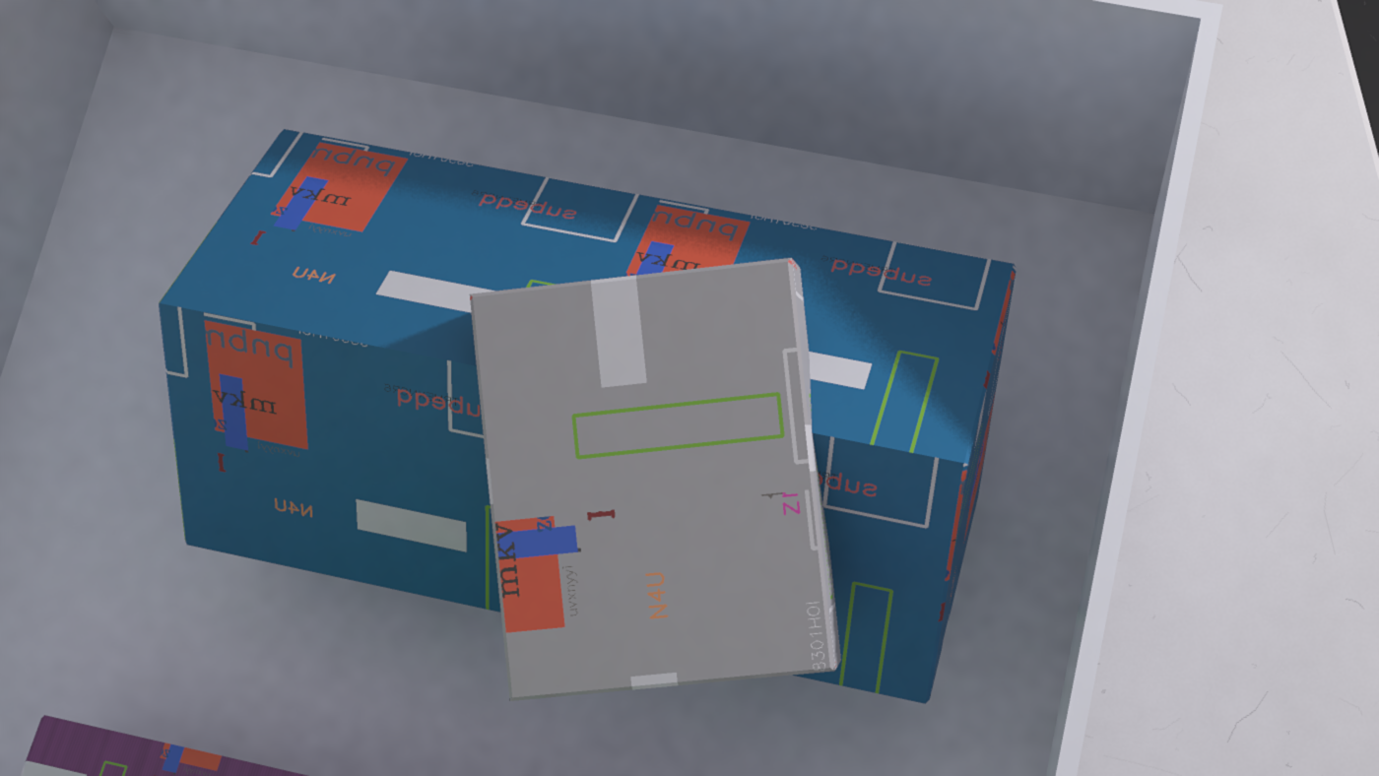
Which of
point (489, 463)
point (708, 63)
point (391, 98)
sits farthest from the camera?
point (391, 98)

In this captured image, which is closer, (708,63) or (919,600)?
(919,600)

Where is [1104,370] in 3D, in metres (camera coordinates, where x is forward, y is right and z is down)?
(0.618, 0.107, -0.004)

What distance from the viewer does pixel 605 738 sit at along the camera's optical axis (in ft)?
1.979

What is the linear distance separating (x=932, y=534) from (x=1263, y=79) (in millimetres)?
191

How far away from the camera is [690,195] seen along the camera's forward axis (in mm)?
643

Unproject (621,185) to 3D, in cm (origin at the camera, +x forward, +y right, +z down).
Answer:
(64.6, -1.8, -5.4)

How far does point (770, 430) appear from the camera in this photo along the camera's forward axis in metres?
0.507

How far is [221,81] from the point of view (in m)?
0.667

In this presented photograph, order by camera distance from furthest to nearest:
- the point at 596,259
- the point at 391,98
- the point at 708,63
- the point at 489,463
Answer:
1. the point at 391,98
2. the point at 708,63
3. the point at 596,259
4. the point at 489,463

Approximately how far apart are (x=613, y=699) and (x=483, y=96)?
0.560 feet

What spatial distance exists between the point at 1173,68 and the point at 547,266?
0.490ft

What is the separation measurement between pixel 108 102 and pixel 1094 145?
0.272 meters

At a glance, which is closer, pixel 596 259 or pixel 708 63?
pixel 596 259

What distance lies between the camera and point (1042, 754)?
0.591 meters

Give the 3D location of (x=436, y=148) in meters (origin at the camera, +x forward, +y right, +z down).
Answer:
(0.655, -0.069, -0.065)

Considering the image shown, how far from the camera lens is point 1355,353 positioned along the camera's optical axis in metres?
0.616

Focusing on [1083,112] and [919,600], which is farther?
[1083,112]

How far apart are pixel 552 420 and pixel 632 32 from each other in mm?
127

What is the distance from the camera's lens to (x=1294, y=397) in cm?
61.4

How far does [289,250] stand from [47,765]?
13.8cm

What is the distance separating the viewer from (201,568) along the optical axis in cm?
62.7

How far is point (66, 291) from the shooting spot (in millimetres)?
653
